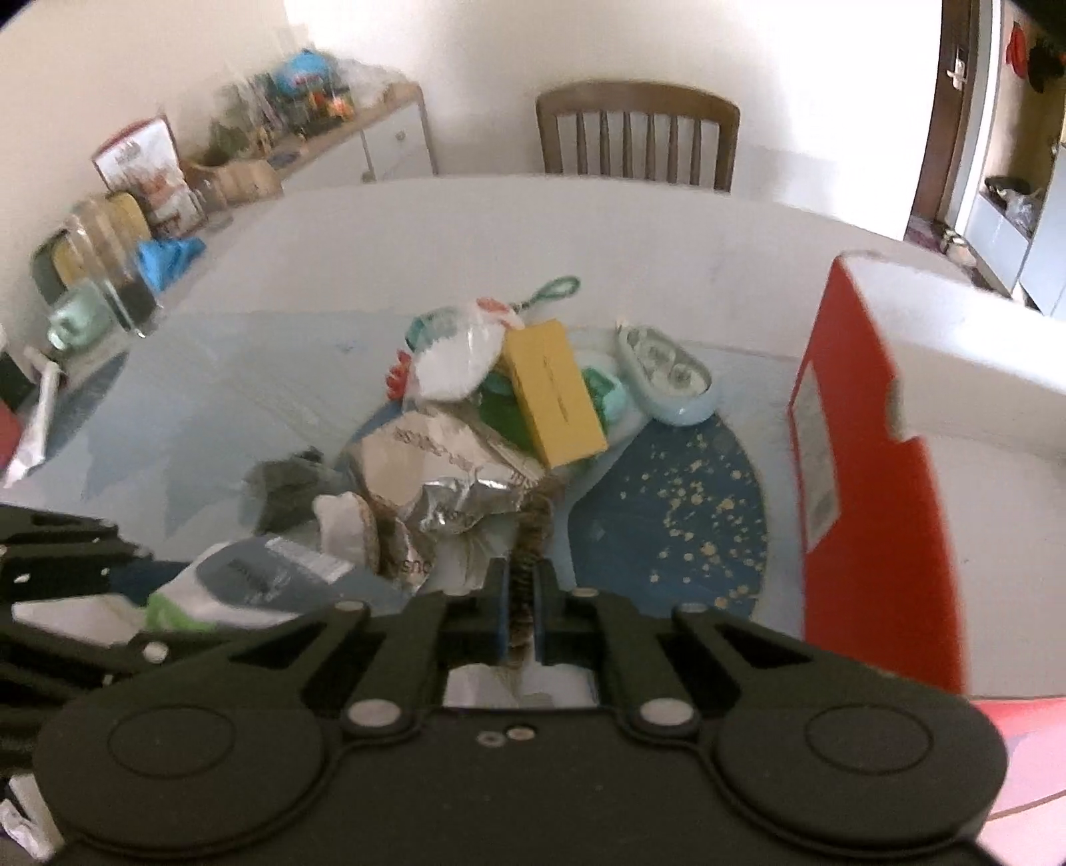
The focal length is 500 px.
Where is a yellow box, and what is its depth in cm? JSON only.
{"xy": [545, 377], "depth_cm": 24.3}
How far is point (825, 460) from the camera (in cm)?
20.6
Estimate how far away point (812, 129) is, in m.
0.84
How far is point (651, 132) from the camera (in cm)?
93.9
